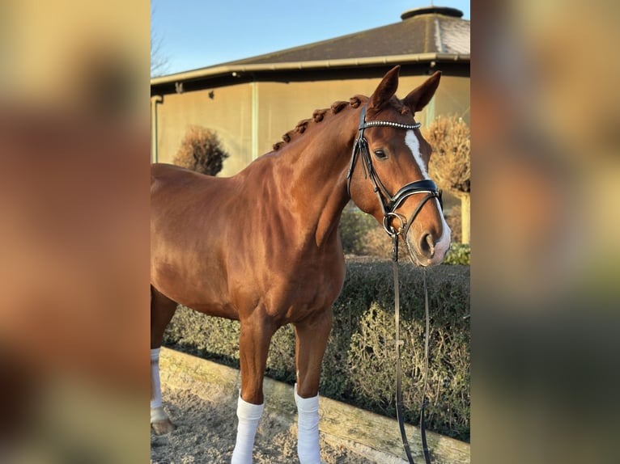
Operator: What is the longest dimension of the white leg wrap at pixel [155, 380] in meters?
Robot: roughly 0.41 m
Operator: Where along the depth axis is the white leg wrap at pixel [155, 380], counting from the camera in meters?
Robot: roughly 4.00 m
